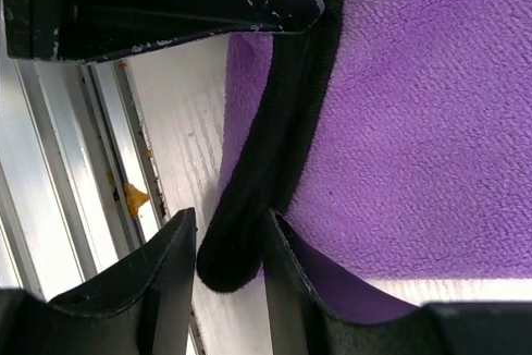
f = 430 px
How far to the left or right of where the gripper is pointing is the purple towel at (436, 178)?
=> Estimate: 6.8 cm right.
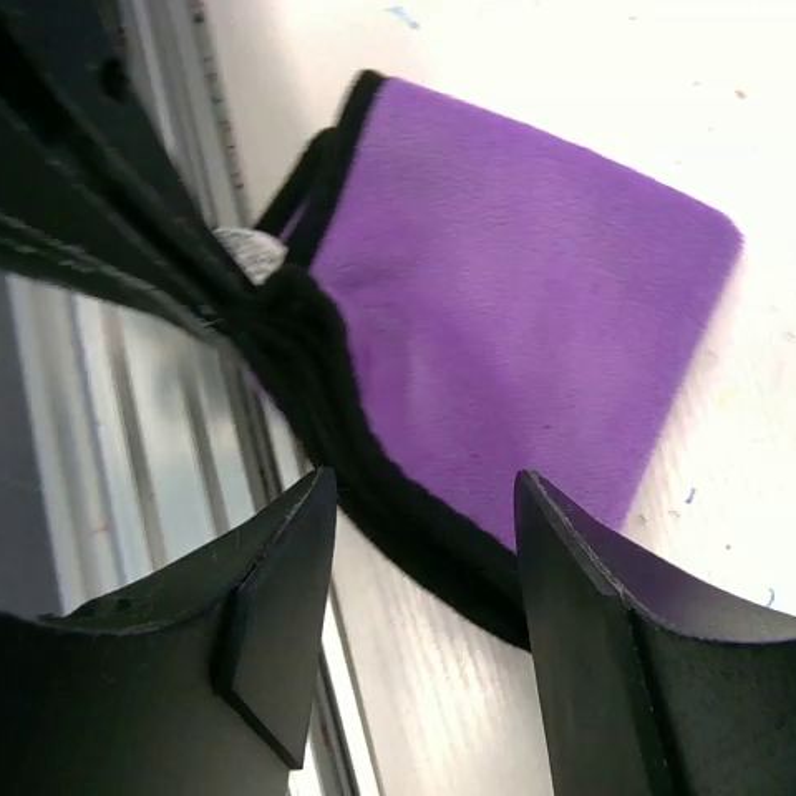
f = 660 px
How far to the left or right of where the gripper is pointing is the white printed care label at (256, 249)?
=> Estimate: 5.2 cm left.
